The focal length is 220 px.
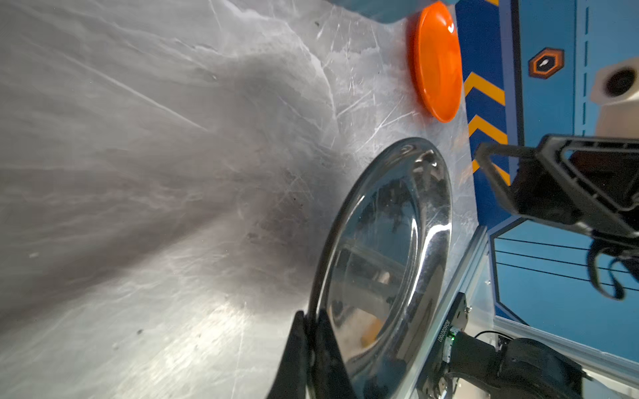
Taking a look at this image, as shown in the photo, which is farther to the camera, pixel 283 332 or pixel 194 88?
pixel 283 332

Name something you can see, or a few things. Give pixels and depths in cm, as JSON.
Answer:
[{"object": "orange plate", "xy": [437, 62], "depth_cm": 33.3}]

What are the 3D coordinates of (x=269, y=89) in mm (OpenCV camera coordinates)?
(-30, -71, 161)

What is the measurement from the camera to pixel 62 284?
0.098m

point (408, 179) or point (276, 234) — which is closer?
point (408, 179)

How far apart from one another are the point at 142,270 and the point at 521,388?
43.4 centimetres

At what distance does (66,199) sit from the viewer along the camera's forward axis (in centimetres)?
9.8

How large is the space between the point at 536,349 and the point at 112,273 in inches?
19.04

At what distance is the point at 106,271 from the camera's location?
0.352 ft

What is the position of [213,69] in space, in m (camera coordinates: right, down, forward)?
(-0.060, -0.072, 0.136)

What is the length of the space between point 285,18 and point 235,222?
146 mm

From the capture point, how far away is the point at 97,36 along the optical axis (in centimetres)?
10.3

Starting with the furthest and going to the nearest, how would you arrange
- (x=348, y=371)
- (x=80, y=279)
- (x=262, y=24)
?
(x=262, y=24) > (x=348, y=371) > (x=80, y=279)

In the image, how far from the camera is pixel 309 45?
18.3 cm

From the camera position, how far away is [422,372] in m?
0.339

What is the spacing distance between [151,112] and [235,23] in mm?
77

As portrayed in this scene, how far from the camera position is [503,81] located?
1.430 feet

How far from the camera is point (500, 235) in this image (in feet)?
1.810
